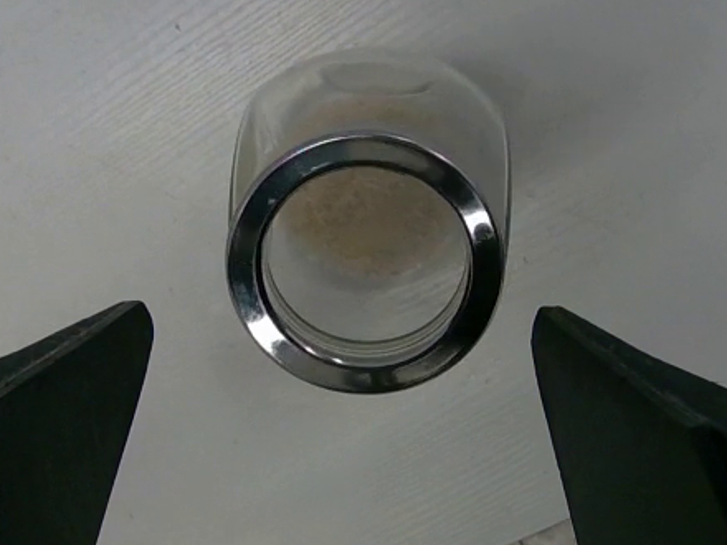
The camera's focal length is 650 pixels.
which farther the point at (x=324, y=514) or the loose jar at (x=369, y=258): the point at (x=324, y=514)
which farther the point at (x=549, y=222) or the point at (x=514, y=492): the point at (x=514, y=492)
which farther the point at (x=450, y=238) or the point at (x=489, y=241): the point at (x=450, y=238)
